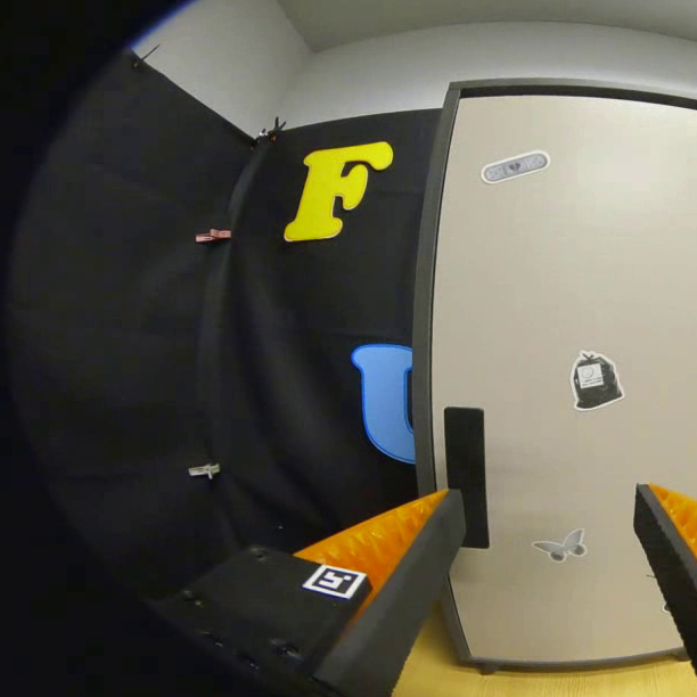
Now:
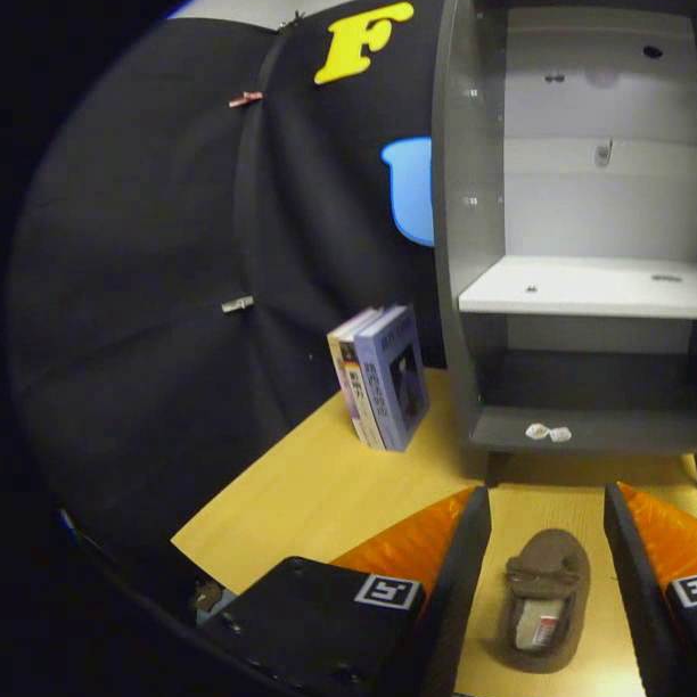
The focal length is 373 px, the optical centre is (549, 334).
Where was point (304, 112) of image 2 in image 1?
[271, 274]
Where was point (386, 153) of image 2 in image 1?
[358, 355]
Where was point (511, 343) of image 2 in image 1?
hidden
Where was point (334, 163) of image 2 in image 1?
[301, 345]
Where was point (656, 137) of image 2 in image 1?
hidden
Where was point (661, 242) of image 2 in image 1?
hidden
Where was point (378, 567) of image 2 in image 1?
on the gripper
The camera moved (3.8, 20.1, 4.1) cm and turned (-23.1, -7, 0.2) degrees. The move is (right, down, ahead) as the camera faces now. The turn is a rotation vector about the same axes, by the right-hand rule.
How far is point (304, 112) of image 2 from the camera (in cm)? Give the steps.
In image 1: (271, 274)
Lens distortion: too large to triangulate
Estimated depth ≈ 62.5 cm
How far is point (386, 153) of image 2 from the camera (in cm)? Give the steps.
In image 1: (358, 355)
Lens distortion: too large to triangulate
Estimated depth ≈ 66.6 cm
